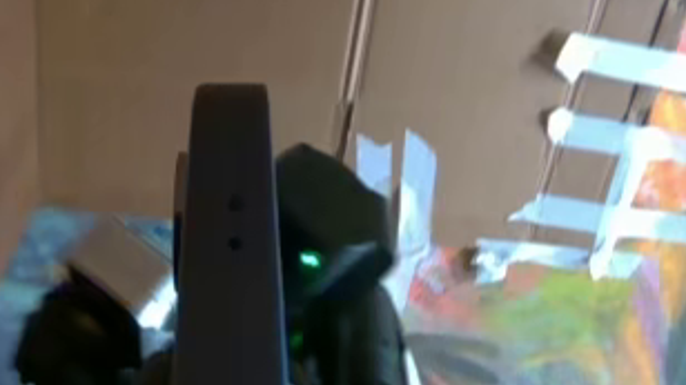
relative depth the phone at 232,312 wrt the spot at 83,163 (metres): -0.941
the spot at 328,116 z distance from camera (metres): 1.026
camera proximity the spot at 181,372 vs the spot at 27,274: spot at 181,372
